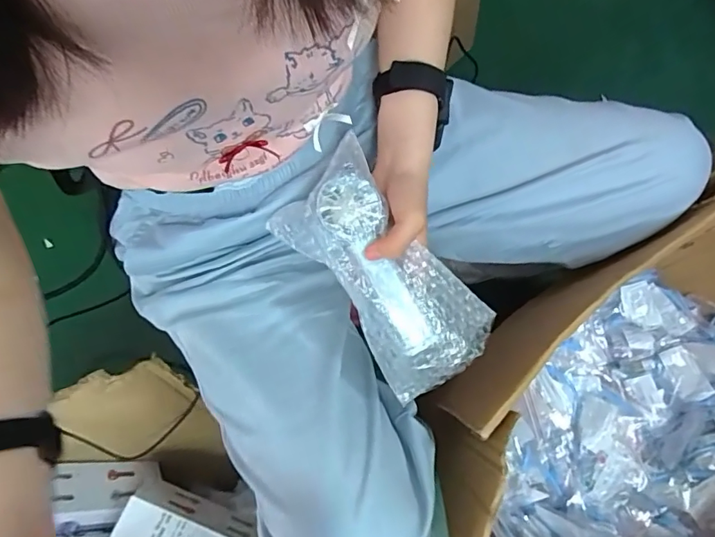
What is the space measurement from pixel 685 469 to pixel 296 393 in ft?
1.812

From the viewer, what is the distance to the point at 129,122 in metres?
0.243

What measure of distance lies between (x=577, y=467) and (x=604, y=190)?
14.39 inches

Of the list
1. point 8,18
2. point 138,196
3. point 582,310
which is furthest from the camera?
point 138,196

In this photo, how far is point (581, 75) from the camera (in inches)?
38.71

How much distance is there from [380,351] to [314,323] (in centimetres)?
8.1

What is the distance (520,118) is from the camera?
0.501 m

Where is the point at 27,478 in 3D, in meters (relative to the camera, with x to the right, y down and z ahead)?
(-0.194, 0.124, 0.296)

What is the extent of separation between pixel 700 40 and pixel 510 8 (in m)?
0.380

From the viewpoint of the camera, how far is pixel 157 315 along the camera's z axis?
0.477 meters

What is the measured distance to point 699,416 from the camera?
0.617 metres

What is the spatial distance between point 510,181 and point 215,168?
316 millimetres

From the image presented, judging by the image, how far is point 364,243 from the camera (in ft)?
1.245

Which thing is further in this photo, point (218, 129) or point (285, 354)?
point (285, 354)

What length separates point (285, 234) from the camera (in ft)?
1.354

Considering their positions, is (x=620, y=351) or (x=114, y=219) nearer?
(x=114, y=219)

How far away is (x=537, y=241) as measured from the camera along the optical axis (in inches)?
21.08

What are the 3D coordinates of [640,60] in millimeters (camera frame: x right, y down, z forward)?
(574, -421, 953)

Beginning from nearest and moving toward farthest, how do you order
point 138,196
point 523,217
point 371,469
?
point 371,469
point 138,196
point 523,217

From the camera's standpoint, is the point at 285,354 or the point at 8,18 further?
the point at 285,354

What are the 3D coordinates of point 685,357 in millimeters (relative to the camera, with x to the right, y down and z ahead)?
(445, 121, 635)

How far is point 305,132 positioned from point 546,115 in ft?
0.855

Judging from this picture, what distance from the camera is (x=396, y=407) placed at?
1.516 ft
